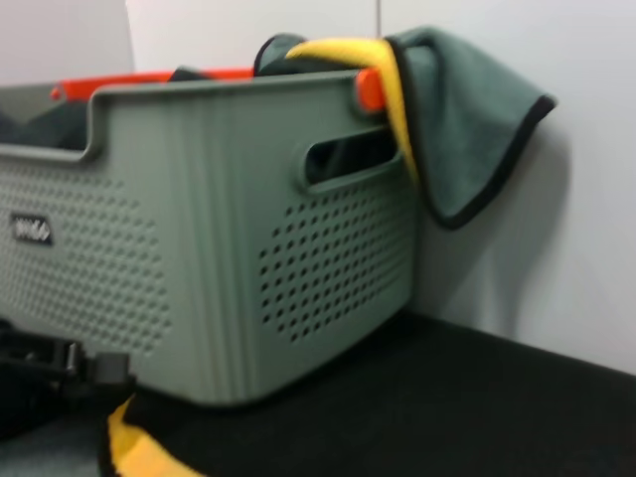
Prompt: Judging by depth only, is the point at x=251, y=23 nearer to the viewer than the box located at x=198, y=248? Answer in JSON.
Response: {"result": false}

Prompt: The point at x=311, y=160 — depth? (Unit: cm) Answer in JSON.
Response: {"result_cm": 36.6}

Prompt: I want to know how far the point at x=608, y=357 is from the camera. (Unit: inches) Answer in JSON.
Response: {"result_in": 17.1}

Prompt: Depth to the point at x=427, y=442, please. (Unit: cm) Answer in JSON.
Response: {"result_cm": 34.8}

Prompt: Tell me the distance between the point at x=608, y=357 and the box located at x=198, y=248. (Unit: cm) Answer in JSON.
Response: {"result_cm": 30.1}

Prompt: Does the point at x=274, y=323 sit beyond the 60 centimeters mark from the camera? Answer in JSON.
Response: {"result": false}

